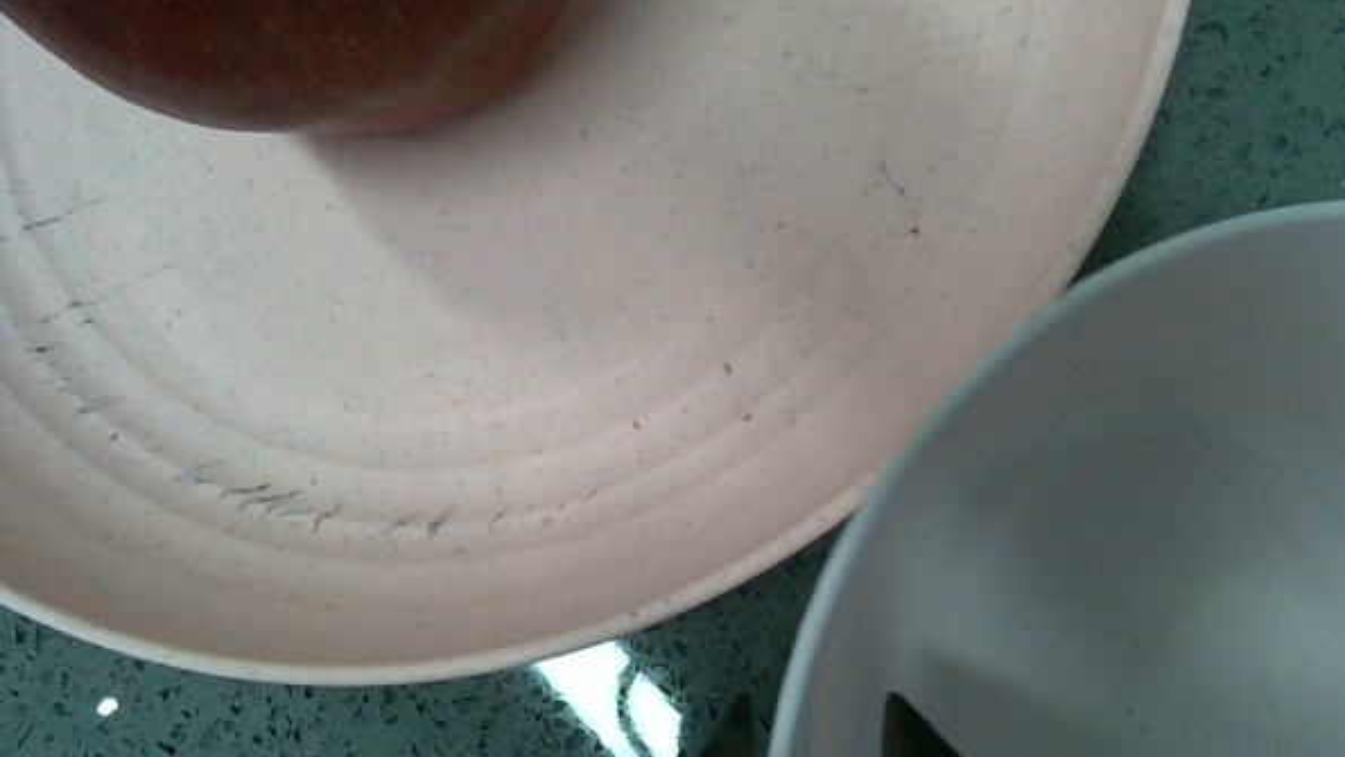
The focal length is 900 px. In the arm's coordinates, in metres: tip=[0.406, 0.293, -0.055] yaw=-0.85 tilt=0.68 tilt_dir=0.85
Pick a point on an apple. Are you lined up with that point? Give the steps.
Apple: at (249, 46)
Where the gripper would land if lowered vertically: (795, 716)
Gap right in the image ~ -0.059 m
Gap up in the image ~ 0.071 m
Image right, in the arm's axes = (cos(yaw), sin(yaw)) = (cos(-0.85), sin(-0.85)) = (0.660, -0.751)
Image up, in the arm's axes = (-sin(yaw), cos(yaw)) = (0.751, 0.660)
Move = gap right * image right + gap up * image up = -0.059 * (0.660, -0.751) + 0.071 * (0.751, 0.660) = (0.014, 0.091) m
Target = tip + move = (0.406, 0.293) + (0.014, 0.091) = (0.420, 0.384) m
Distance to move = sqrt(0.014**2 + 0.091**2) = 0.092 m
Lined up (within 0.02 m)? 0.092 >= 0.02, so no
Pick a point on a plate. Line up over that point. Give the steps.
Plate: at (469, 396)
Where the gripper would land if lowered vertically: (795, 716)
Gap right in the image ~ -0.054 m
Gap up in the image ~ 0.048 m
Image right, in the arm's axes = (cos(yaw), sin(yaw)) = (cos(-0.85), sin(-0.85)) = (0.660, -0.751)
Image up, in the arm's axes = (-sin(yaw), cos(yaw)) = (0.751, 0.660)
Move = gap right * image right + gap up * image up = -0.054 * (0.660, -0.751) + 0.048 * (0.751, 0.660) = (0.000, 0.072) m
Target = tip + move = (0.406, 0.293) + (0.000, 0.072) = (0.406, 0.365) m
Distance to move = sqrt(0.000**2 + 0.072**2) = 0.072 m
Already lined up (within 0.02 m)? 0.072 >= 0.02, so no
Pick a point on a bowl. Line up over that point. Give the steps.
Bowl: at (1147, 570)
Where the gripper would land if lowered vertically: (795, 716)
Gap right in the image ~ 0.051 m
Gap up in the image ~ 0.020 m
Image right, in the arm's axes = (cos(yaw), sin(yaw)) = (cos(-0.85), sin(-0.85)) = (0.660, -0.751)
Image up, in the arm's axes = (-sin(yaw), cos(yaw)) = (0.751, 0.660)
Move = gap right * image right + gap up * image up = 0.051 * (0.660, -0.751) + 0.020 * (0.751, 0.660) = (0.049, -0.025) m
Target = tip + move = (0.406, 0.293) + (0.049, -0.025) = (0.455, 0.268) m
Distance to move = sqrt(0.049**2 + (-0.025)**2) = 0.055 m
Already lined up (within 0.02 m)? 0.055 >= 0.02, so no
